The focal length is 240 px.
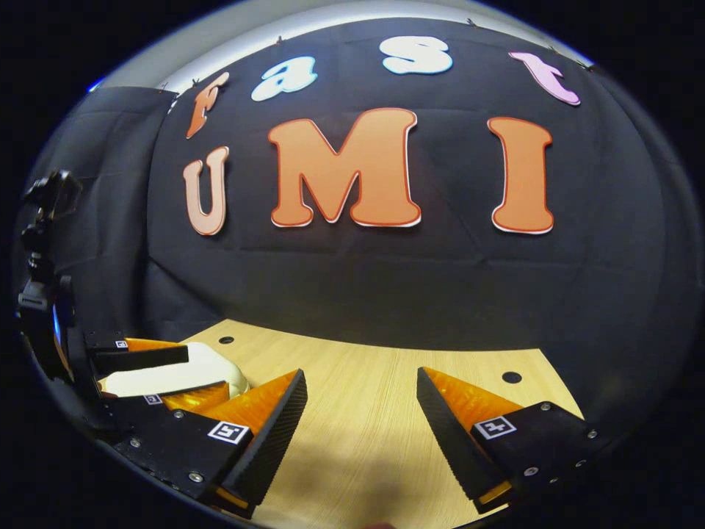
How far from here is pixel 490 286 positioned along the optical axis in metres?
0.467

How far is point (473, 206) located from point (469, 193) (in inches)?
1.18

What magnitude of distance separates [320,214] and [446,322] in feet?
1.400

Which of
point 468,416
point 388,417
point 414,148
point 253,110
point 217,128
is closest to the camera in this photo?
point 468,416

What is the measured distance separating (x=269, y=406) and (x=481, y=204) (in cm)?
49.3

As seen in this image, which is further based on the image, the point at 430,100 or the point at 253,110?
the point at 253,110

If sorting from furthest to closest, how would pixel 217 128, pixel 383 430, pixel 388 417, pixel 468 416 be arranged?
pixel 217 128 → pixel 388 417 → pixel 383 430 → pixel 468 416

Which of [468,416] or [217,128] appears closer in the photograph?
[468,416]

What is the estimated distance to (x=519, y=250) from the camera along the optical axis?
1.362ft

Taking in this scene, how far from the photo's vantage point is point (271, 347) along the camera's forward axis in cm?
64.3

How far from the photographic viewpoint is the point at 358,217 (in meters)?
0.500

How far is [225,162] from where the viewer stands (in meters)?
0.560

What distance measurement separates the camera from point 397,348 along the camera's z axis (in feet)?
2.029

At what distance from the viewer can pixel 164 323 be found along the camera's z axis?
0.781 meters

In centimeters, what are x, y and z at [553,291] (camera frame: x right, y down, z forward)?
(48.9, 7.0, 41.2)

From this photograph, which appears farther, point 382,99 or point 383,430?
point 382,99

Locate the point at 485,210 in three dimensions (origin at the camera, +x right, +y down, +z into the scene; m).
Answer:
(0.271, -0.127, 0.413)

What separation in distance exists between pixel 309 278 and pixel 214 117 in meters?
0.728

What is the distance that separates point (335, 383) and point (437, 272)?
14.69 inches

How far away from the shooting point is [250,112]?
50.6 cm

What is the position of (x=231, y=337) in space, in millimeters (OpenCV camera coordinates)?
(-414, 279, 689)

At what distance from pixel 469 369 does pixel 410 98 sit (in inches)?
29.08

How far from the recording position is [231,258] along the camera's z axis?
661 millimetres
